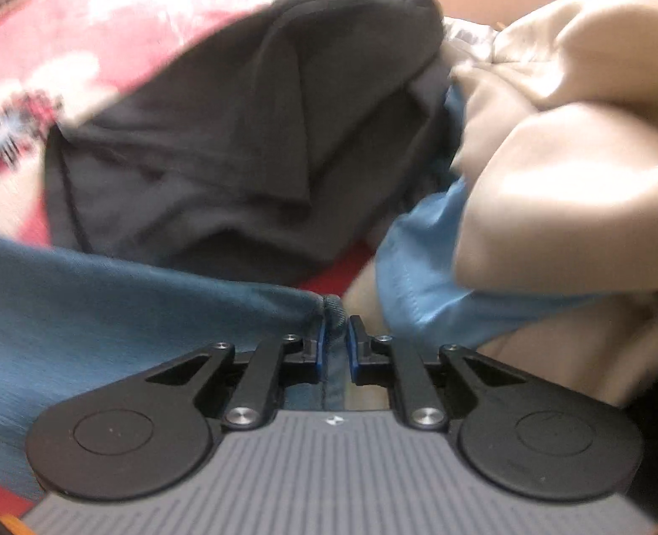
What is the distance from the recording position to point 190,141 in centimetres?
17.3

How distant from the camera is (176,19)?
0.26 m

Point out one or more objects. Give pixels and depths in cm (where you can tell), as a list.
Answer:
- black garment (244, 159): 17.2 cm
- jeans (139, 295)
- stitched leg hem (334, 307)
- beige garment (560, 181)

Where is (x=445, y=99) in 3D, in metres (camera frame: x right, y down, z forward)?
(0.069, -0.099, 0.159)

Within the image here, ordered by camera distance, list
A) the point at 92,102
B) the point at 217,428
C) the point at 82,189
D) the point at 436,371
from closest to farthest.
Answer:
the point at 217,428
the point at 436,371
the point at 82,189
the point at 92,102

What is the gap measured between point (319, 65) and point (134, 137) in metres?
0.13

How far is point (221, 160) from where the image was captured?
0.560 ft

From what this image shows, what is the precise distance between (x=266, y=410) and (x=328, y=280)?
109mm

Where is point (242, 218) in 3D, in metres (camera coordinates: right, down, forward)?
(-0.045, -0.025, 0.156)

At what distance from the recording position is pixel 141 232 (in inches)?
5.50

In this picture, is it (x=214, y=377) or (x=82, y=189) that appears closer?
(x=214, y=377)

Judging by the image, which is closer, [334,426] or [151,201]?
[334,426]

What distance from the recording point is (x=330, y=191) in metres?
0.17

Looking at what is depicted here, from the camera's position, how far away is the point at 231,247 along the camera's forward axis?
15.4cm

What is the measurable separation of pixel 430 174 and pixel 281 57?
0.396 feet

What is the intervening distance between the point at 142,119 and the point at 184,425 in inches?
8.11

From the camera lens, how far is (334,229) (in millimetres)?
165

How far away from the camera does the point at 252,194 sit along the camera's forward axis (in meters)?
0.17
